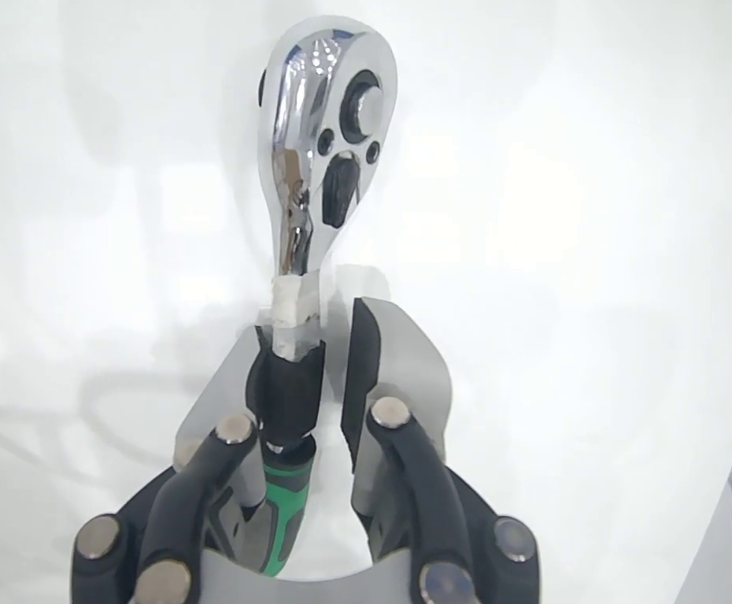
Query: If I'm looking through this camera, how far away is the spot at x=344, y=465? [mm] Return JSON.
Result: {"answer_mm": 156}
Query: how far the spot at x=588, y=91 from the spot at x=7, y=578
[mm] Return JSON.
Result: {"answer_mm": 325}
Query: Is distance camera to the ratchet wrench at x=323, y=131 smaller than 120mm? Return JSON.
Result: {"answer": true}
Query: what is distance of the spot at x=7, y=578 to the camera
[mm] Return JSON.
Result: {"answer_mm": 164}
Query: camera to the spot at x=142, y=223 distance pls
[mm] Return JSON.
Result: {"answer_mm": 112}
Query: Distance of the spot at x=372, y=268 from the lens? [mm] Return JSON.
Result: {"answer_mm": 126}
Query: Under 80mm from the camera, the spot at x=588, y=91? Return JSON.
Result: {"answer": false}
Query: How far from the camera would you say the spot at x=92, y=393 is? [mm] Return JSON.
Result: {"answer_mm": 131}
